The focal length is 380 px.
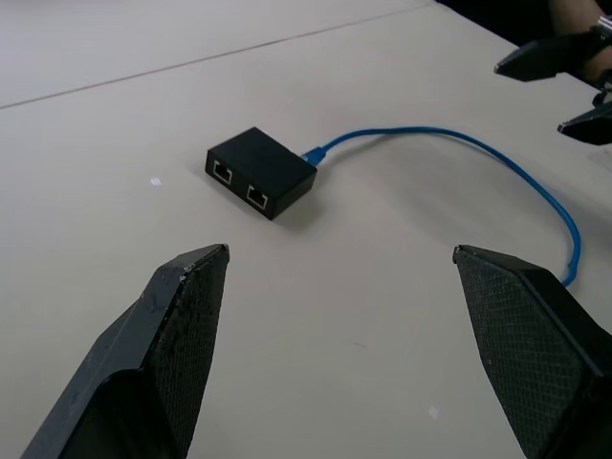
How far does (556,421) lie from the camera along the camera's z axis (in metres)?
0.061

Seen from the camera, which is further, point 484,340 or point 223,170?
point 223,170

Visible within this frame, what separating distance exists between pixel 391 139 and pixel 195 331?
265 millimetres

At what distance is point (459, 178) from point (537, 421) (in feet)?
0.843

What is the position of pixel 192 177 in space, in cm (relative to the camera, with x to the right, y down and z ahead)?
(-6.4, -3.1, 21.6)

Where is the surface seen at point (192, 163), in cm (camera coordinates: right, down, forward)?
(-6.6, -4.0, 22.3)

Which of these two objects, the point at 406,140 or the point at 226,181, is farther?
the point at 406,140

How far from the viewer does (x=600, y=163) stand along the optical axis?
396 mm

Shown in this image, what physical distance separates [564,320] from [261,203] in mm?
165

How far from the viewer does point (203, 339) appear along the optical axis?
7.7cm

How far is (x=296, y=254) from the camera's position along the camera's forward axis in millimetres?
202

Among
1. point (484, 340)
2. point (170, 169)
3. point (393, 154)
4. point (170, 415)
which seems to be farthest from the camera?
point (393, 154)

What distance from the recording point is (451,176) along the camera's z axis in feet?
0.966

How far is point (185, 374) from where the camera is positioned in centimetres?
6.9

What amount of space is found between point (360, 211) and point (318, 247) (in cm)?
4.5

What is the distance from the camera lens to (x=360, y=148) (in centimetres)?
28.1

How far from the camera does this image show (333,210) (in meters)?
0.233

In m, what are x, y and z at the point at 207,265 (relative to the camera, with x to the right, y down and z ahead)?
(-0.021, 0.007, 0.082)

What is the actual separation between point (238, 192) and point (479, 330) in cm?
15.8

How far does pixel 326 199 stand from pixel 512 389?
0.175m

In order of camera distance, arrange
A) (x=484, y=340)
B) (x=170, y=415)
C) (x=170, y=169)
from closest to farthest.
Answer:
(x=170, y=415)
(x=484, y=340)
(x=170, y=169)

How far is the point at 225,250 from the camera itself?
0.103 meters

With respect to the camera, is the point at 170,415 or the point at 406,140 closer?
the point at 170,415
